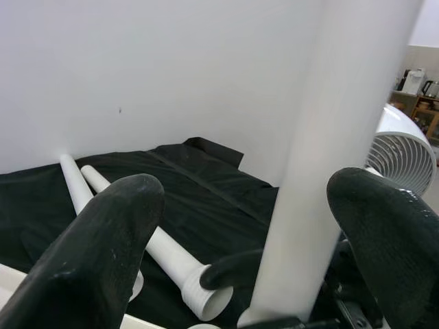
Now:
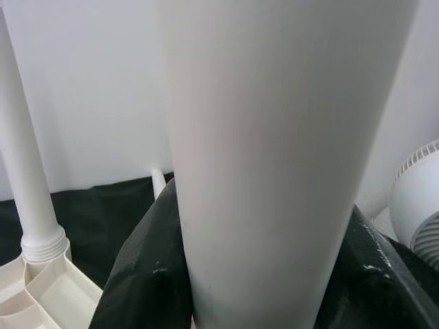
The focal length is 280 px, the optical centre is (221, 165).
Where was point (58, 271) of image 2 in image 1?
out of view
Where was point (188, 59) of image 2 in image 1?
out of view
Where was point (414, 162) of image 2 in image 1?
hidden
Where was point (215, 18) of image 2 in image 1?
out of view
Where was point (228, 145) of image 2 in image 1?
out of view
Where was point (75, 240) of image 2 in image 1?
out of view
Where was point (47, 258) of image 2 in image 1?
out of view
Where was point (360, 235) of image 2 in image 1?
on the gripper
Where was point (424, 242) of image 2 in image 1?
hidden
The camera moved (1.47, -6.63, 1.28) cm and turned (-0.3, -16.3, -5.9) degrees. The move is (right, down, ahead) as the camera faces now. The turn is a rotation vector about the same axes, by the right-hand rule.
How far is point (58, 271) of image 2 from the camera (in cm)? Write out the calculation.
Match in image 1: out of view, so can't triangulate
Estimated depth ≈ 40.7 cm
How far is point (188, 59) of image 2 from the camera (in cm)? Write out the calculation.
Match in image 1: out of view, so can't triangulate
Estimated depth ≈ 5.1 cm
